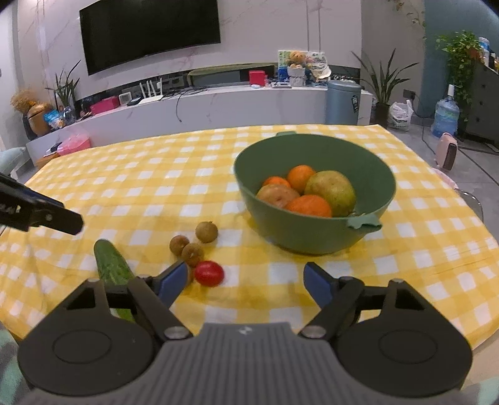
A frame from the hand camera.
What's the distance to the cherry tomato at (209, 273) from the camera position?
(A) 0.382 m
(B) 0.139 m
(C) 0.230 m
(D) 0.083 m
C
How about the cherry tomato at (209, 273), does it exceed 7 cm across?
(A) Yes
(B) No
B
